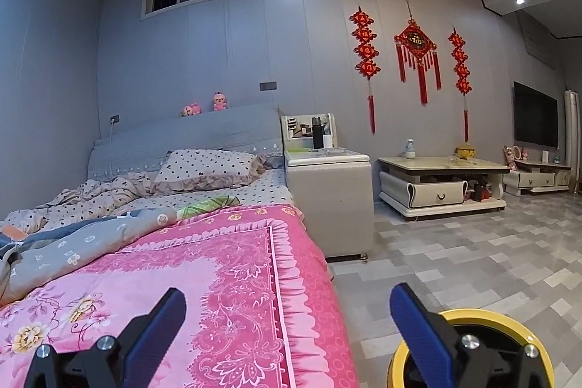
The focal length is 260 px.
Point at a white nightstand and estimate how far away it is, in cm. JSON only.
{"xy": [332, 188], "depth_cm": 132.2}
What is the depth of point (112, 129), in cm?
222.3
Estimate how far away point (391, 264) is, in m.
1.37
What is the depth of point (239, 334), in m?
0.31
